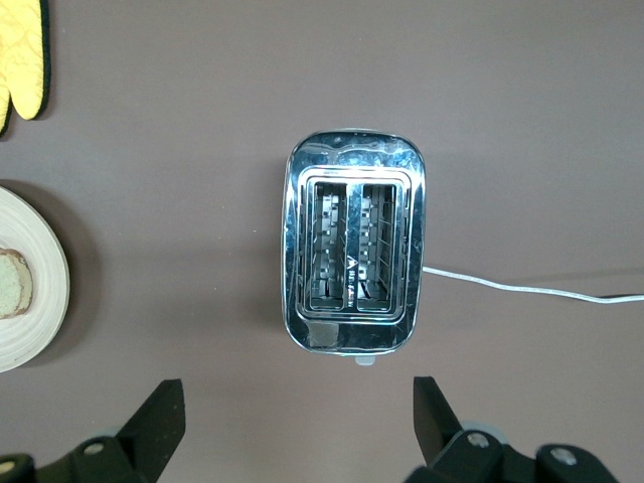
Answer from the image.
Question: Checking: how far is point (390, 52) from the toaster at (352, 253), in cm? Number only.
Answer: 34

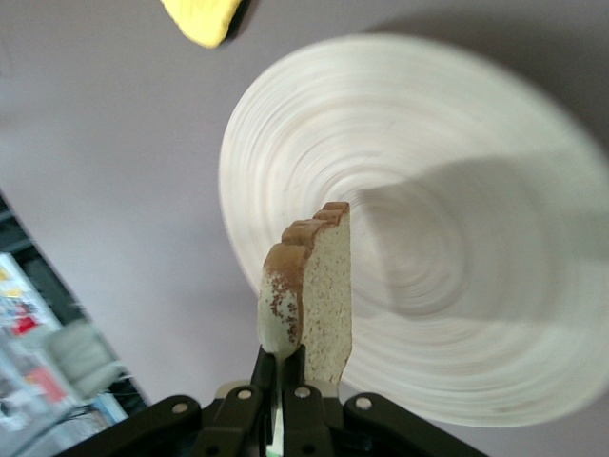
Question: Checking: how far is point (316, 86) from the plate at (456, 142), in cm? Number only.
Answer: 9

